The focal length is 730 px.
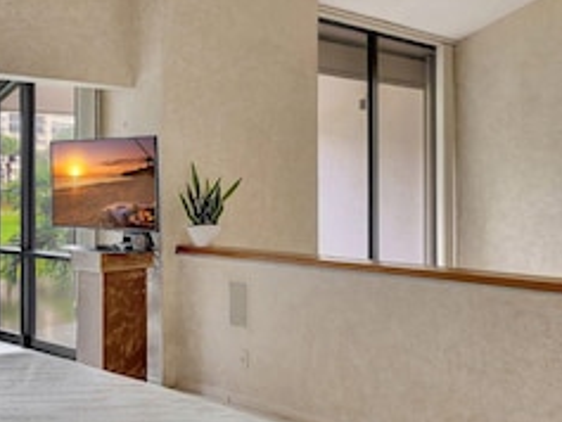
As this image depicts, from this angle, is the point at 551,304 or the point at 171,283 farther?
the point at 171,283

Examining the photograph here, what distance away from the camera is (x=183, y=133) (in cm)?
459

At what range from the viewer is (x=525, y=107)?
20.4 ft

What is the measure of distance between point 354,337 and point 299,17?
2.52m

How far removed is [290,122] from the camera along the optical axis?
5.17 meters

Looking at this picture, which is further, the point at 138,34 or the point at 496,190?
the point at 496,190

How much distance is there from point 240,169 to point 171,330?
3.67 feet

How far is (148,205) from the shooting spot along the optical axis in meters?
4.45

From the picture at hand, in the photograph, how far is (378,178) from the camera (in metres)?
6.42

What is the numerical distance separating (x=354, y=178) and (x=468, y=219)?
4.14 ft

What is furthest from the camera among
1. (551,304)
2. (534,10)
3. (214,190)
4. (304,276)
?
(534,10)

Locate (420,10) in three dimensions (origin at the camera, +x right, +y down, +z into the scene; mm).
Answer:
(1176, -1678, 5864)

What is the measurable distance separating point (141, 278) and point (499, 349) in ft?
7.81

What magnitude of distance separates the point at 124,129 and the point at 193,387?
1.71 meters

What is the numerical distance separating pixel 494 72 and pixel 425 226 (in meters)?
1.57

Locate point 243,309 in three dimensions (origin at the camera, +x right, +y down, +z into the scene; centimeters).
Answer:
(-20, 56, 429)

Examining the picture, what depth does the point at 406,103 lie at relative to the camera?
21.8 feet

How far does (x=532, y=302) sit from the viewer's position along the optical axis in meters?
2.95

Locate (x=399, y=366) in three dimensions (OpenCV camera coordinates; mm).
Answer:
(576, 733, 3490)

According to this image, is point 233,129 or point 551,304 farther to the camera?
point 233,129

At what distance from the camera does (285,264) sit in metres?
4.01

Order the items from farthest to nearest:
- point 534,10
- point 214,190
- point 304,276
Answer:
point 534,10
point 214,190
point 304,276

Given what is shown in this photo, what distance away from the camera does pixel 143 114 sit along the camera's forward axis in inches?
184
